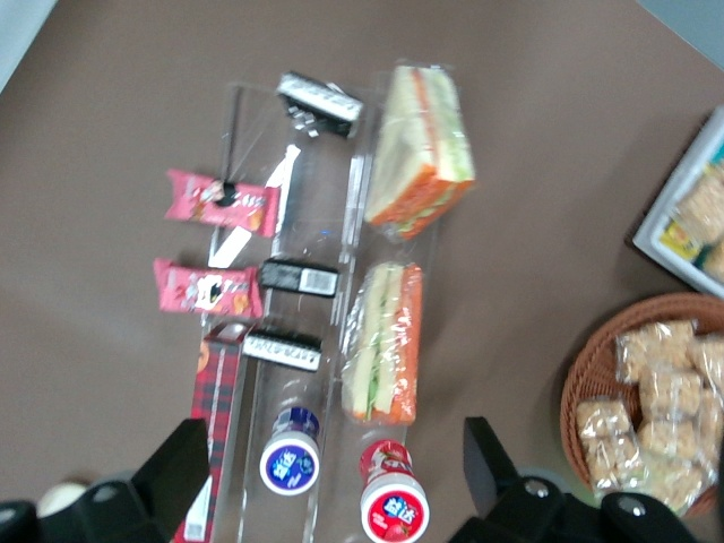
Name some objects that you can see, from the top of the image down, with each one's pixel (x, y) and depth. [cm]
- wrapped sandwich: [423, 165]; 29.2 cm
- clear plastic tray: [322, 180]; 54.1 cm
- pink snack packet: [199, 198]; 47.2 cm
- pink snack packet: [229, 292]; 48.4 cm
- wrapped beige snack: [658, 343]; 54.5 cm
- red plaid box: [217, 370]; 44.5 cm
- brown wicker basket: [593, 371]; 55.8 cm
- wrapped sandwich: [380, 371]; 33.1 cm
- wrapped beige snack: [665, 393]; 52.5 cm
- wrapped beige snack: [596, 417]; 54.1 cm
- wrapped beige snack: [661, 437]; 52.0 cm
- wrapped beige snack: [614, 463]; 52.4 cm
- wrapped beige snack: [677, 483]; 53.5 cm

